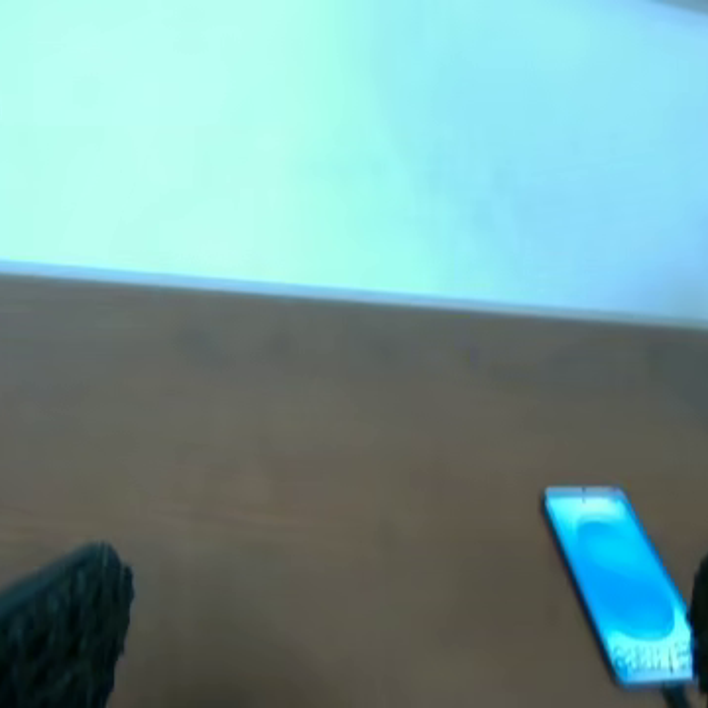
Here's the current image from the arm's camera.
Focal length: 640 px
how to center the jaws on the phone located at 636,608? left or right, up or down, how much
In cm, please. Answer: 15.1 centimeters to the right; 27.6 centimeters down
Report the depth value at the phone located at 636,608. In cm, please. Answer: about 43.6 centimeters
